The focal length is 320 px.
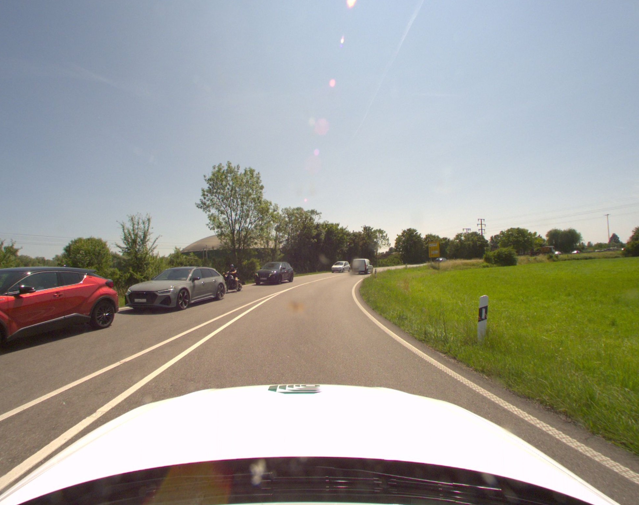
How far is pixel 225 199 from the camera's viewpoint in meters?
26.7

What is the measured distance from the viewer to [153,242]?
17.9m

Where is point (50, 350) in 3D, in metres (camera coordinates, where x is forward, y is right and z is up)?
(5.25, -4.90, -1.75)

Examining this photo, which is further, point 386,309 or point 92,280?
point 386,309

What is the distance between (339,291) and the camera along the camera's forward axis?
1658cm

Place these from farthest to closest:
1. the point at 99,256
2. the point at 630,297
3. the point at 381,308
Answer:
the point at 99,256 > the point at 630,297 > the point at 381,308

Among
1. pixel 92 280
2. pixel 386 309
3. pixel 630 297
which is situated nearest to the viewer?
pixel 92 280

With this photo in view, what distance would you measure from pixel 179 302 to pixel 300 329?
206 inches

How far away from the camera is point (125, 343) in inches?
231

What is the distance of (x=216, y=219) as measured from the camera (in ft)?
98.1

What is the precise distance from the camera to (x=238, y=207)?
2718cm

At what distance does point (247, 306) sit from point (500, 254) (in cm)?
8073

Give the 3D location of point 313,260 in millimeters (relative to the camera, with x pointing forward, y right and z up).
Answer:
(44353, -970, -1116)

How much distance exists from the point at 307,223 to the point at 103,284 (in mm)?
35955

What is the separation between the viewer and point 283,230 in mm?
35698

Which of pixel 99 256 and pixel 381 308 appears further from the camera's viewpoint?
pixel 99 256

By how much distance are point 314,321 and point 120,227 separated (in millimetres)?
13205

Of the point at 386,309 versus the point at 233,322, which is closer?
the point at 233,322

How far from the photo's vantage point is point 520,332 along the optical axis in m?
8.12

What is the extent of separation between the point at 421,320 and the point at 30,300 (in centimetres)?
811

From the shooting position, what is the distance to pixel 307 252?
1678 inches

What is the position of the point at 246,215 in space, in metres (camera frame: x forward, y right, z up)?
(25.80, -6.07, 3.02)

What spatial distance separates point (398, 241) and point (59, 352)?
3160 inches
